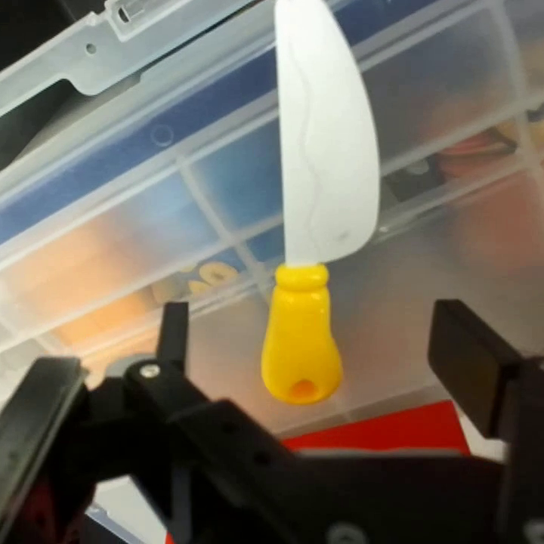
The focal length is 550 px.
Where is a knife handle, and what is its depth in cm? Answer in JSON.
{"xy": [299, 353], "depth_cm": 16.6}
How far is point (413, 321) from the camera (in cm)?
19.3
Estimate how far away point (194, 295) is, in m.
0.190
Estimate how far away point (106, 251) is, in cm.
17.6
